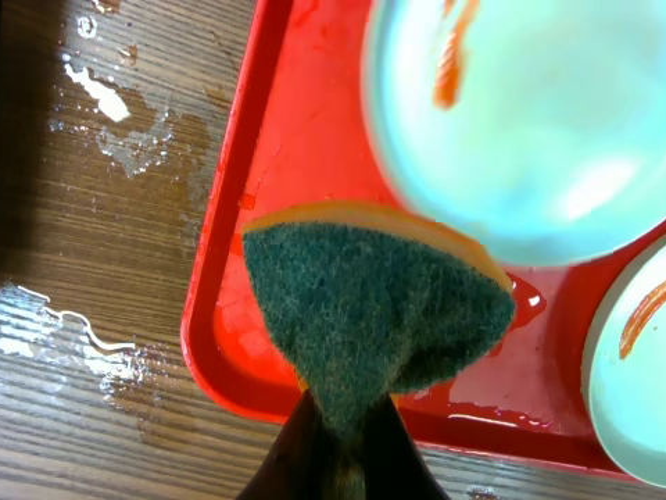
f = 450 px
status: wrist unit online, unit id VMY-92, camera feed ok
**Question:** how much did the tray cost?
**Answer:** can't tell from the photo

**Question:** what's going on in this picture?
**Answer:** a gripper is holding a green and orange sponge over a red tray with two pale, stained dishes on it, on a wet wooden surface.

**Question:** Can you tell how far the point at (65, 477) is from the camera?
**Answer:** 24.8 centimetres.

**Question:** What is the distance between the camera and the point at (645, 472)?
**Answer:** 27.3 centimetres.

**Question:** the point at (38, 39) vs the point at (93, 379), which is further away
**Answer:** The point at (93, 379).

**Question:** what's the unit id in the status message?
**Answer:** it's VMY-92

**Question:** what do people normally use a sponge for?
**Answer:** it's normally used for scrubbing and wiping things clean.

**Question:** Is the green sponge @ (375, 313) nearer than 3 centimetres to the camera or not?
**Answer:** No.

